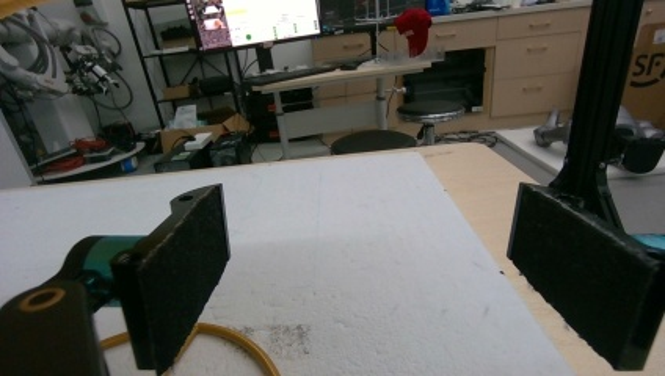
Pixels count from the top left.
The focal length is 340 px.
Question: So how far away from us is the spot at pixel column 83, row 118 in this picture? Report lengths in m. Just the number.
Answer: 2.63

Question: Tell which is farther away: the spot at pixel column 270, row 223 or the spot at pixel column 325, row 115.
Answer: spot at pixel column 325, row 115

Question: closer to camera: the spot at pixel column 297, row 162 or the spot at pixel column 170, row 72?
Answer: spot at pixel column 297, row 162

